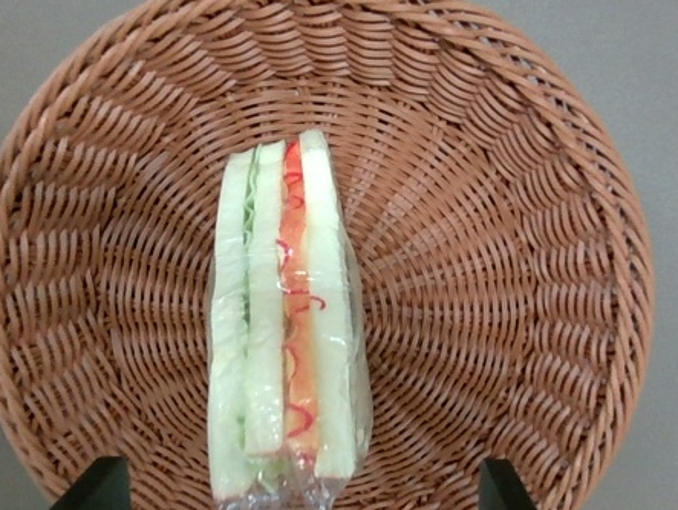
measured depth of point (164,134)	287 millimeters.
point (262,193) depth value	239 millimeters.
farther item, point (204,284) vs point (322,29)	Point (204,284).
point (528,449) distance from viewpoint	277 millimeters.
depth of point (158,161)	289 millimeters.
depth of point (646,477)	314 millimeters.
